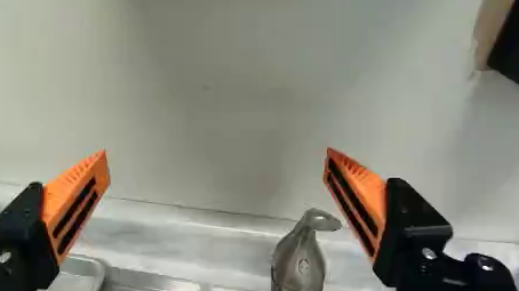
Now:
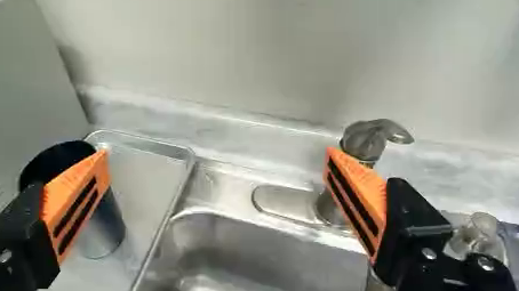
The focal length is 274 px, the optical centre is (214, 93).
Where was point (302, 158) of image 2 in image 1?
[243, 261]
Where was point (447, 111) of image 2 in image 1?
hidden
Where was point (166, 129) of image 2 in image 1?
hidden
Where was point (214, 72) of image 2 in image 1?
[119, 163]
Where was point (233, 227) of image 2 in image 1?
out of view
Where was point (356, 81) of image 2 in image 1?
[290, 169]
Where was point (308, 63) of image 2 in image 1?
[228, 151]
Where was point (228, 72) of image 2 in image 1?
[136, 162]
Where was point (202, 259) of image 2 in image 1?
out of view
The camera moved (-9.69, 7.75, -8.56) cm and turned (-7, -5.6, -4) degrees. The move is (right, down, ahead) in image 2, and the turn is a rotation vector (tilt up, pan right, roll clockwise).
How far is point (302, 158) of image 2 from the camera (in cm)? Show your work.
Match in image 1: (243, 261)
Lens distortion: small
With the camera's turn undone = (243, 261) rotated by (7, 5.6, 4) degrees = (258, 222)
Disparity in y = 222 - 158 = 64 px
Pixels from centre = 222 - 93 = 129 px
Depth = (focal length × move down - pixels from centre × move ahead) / disparity = (274 × 7.75 - 129 × (-8.56)) / 64 = (2123.5 - (-1104.24)) / 64 = 3227.74 / 64 = 50.4 cm
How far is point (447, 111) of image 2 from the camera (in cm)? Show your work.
Match in image 1: hidden, so can't triangulate
Depth by eye ≈ 40.4 cm
